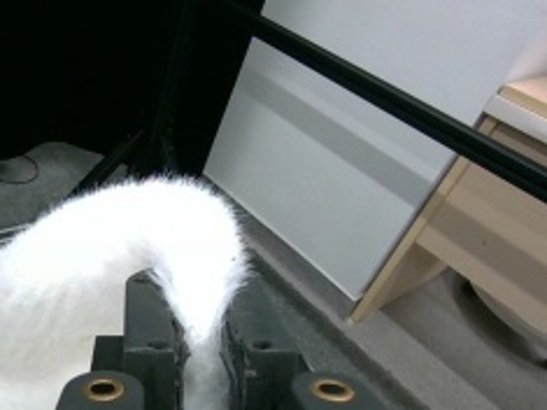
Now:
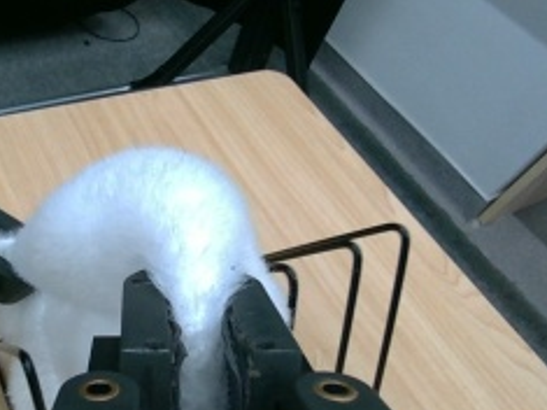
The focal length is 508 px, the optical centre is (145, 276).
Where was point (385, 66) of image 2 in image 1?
[254, 193]
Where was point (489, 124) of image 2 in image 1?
[343, 237]
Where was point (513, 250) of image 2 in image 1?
[384, 342]
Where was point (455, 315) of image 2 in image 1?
out of view
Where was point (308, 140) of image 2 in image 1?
hidden
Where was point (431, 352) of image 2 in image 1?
out of view
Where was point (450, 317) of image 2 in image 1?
out of view
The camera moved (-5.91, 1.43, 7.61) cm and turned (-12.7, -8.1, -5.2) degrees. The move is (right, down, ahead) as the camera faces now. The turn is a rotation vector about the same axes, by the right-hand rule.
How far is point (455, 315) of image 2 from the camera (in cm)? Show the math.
Match in image 1: out of view, so can't triangulate
Estimated depth ≈ 40.8 cm
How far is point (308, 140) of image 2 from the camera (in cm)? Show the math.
Match in image 1: hidden, so can't triangulate
Estimated depth ≈ 49.8 cm
